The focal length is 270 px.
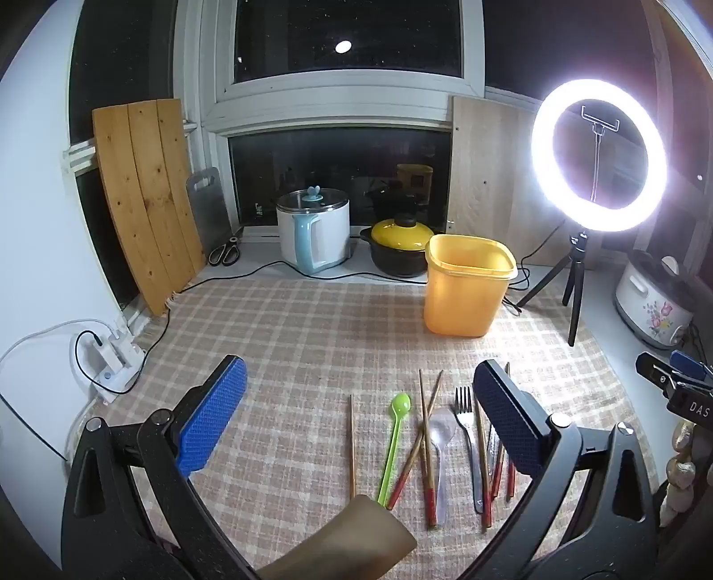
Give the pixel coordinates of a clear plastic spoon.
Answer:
[441, 450]

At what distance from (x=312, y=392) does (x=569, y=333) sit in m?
0.478

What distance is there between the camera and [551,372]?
36.2cm

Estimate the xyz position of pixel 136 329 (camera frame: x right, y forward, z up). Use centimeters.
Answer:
(-46.2, 42.9, -9.9)

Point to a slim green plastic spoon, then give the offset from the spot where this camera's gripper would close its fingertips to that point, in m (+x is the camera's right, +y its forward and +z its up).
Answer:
(393, 441), offset (0.044, 0.163, -0.160)

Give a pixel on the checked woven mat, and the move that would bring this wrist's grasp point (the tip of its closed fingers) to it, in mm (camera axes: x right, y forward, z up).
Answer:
[290, 338], offset (-113, 316, -59)

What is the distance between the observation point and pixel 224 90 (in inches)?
20.80

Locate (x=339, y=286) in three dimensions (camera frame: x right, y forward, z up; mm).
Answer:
(-38, 575, -8)

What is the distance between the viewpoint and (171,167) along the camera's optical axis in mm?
482

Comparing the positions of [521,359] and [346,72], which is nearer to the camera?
[521,359]

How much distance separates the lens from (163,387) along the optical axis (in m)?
0.335

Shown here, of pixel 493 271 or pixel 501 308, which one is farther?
pixel 501 308

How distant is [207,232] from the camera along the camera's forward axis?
658 mm

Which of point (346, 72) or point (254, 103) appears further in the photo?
point (254, 103)

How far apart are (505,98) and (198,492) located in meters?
0.990

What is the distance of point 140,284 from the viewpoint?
0.421m

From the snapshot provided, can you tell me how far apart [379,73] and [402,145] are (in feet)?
0.673

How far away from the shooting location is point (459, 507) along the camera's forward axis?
21.3 cm

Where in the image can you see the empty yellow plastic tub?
[466, 286]

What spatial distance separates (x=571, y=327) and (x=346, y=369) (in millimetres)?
427

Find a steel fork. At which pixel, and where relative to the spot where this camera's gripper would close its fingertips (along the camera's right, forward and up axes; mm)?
(468,440), offset (141, 158, -166)

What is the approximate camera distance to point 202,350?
0.410 meters
